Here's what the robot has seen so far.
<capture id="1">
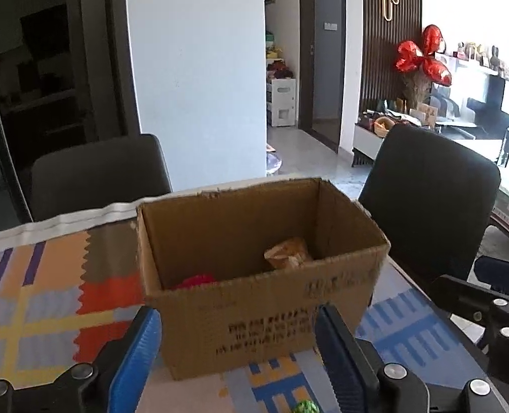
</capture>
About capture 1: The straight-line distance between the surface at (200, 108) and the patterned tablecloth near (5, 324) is 4 ft.
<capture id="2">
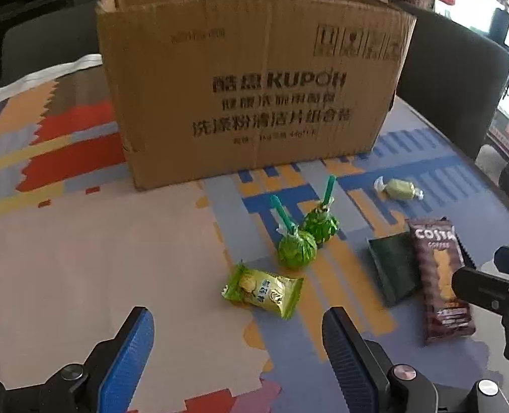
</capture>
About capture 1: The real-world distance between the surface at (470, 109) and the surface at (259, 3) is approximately 11 ft.
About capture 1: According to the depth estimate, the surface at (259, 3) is 4 ft from the camera.
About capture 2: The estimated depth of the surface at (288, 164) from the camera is 1 ft.
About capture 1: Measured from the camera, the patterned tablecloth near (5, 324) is 1 ft away.
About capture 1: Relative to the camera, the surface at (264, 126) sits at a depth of 5 ft.
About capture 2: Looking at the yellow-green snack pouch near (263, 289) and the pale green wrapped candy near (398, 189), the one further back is the pale green wrapped candy.
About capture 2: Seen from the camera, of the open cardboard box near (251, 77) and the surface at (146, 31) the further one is the open cardboard box near (251, 77).
